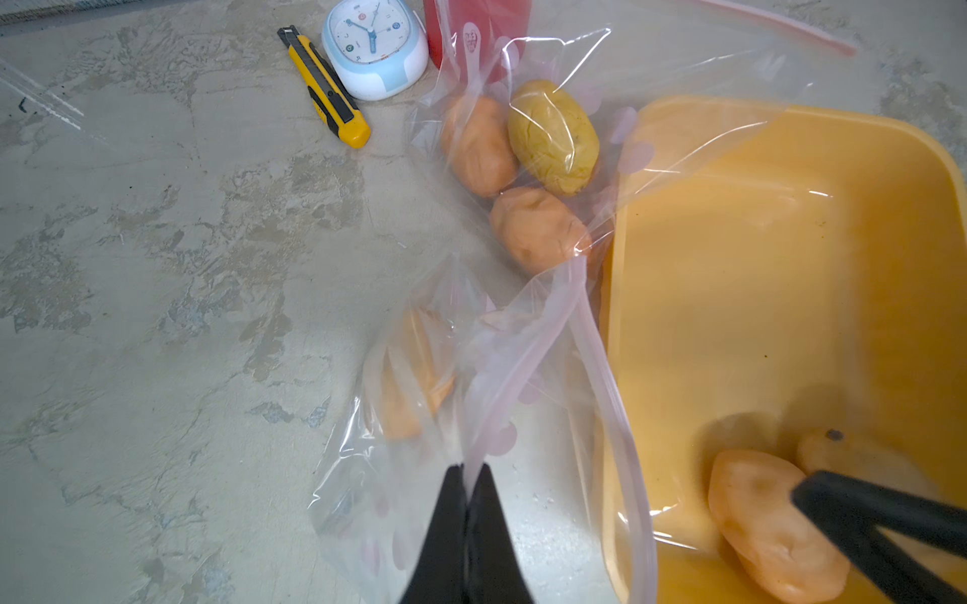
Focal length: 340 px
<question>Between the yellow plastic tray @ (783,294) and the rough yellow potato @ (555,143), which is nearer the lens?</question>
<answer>rough yellow potato</answer>
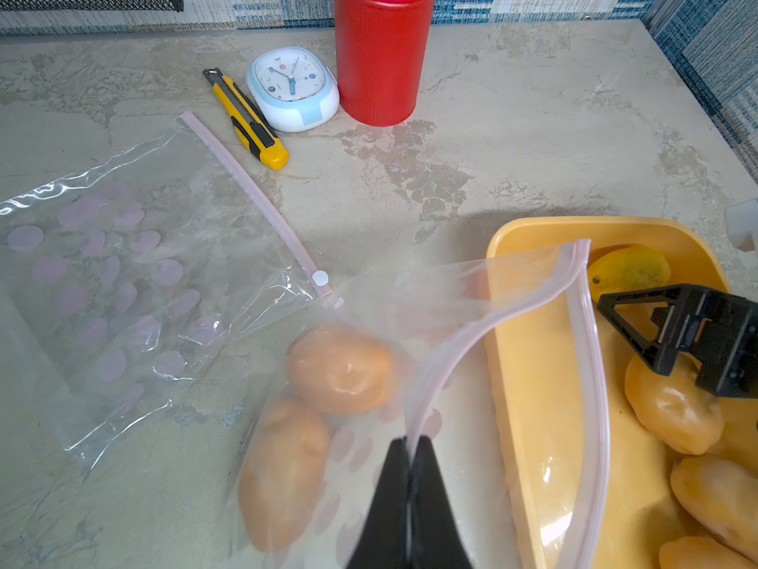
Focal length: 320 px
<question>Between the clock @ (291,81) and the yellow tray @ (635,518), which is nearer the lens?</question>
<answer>yellow tray</answer>
